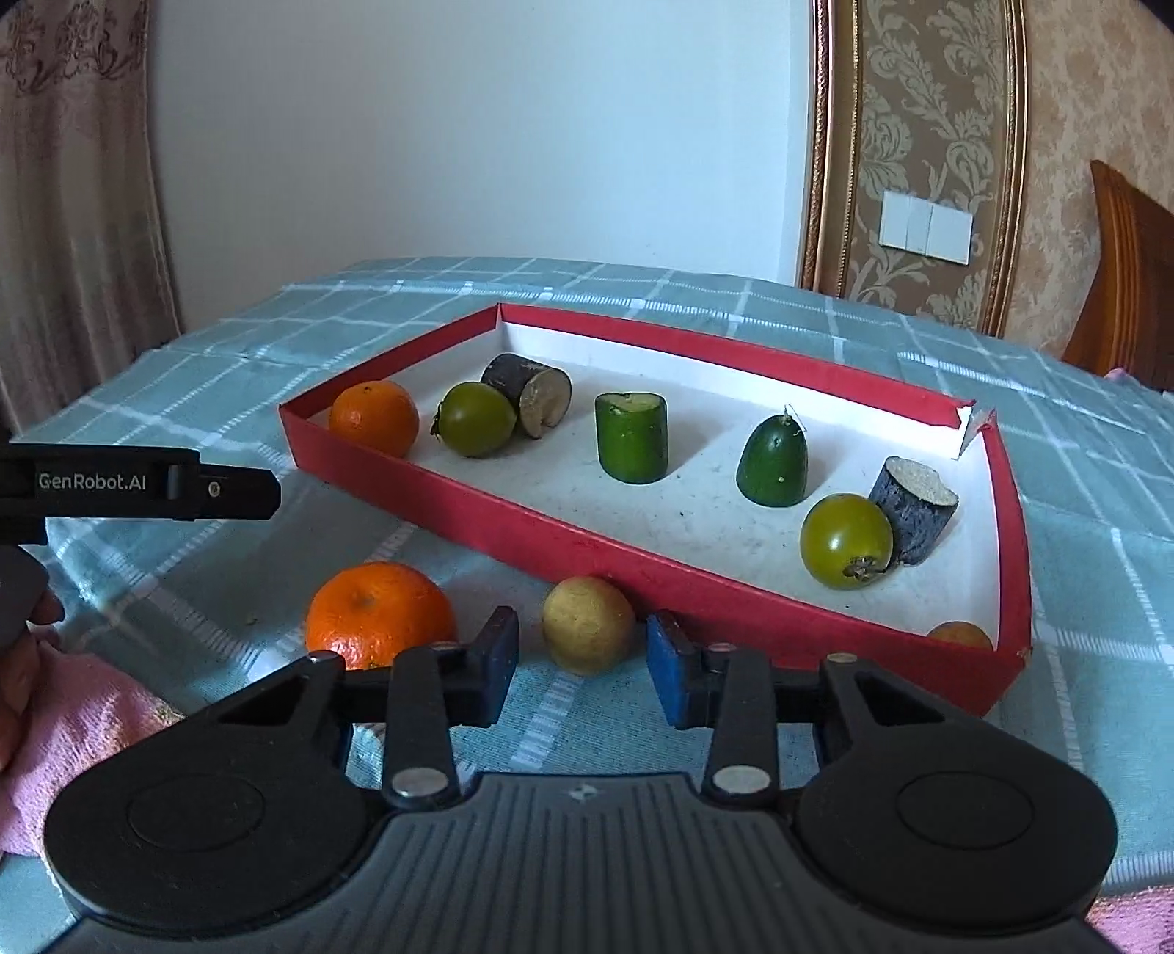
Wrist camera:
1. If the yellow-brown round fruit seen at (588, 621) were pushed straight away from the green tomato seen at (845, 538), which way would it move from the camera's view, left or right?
Left.
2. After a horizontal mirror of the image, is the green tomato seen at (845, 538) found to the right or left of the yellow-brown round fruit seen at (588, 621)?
Left.
